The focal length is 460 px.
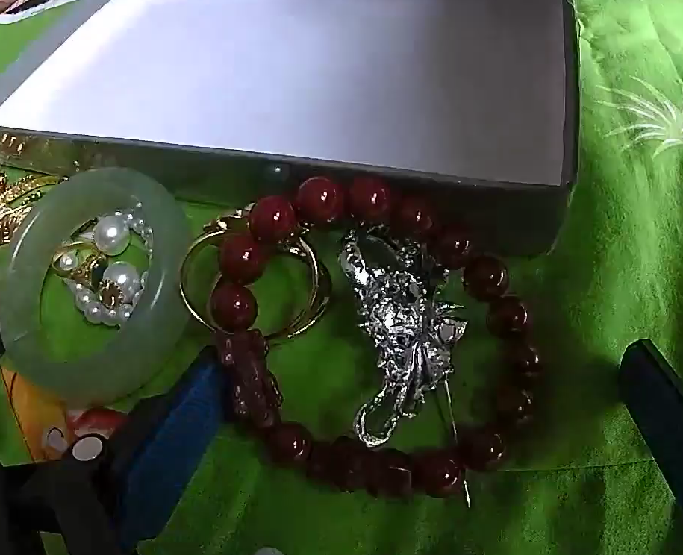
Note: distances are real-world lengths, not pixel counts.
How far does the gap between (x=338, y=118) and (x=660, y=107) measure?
0.132 meters

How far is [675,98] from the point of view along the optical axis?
0.146 m

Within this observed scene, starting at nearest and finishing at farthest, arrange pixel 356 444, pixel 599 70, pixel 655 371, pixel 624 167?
pixel 655 371, pixel 356 444, pixel 624 167, pixel 599 70

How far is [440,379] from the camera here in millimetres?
109

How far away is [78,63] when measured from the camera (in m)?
0.235

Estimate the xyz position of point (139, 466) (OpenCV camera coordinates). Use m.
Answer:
(-0.038, 0.035, 0.073)

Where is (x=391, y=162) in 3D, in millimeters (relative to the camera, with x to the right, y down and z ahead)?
(16, -38, 148)

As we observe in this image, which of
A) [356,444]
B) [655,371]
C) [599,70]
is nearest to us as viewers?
[655,371]

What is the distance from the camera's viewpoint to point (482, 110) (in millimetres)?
154

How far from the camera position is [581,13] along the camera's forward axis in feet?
0.607

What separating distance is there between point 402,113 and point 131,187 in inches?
3.92

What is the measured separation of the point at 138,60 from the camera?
0.218m

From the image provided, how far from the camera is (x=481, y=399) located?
10.8 cm

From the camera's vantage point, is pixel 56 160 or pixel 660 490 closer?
pixel 660 490

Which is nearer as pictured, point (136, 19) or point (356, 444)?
point (356, 444)

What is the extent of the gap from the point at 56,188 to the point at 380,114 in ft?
0.407

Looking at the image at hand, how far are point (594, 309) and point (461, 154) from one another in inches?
2.63

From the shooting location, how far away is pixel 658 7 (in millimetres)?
184

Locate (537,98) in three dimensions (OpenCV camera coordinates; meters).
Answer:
(0.072, -0.067, 0.152)

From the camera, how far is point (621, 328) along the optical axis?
0.107 m

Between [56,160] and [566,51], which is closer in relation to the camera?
[566,51]

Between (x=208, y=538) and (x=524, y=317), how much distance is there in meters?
0.099

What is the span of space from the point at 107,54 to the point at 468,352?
10.37 inches
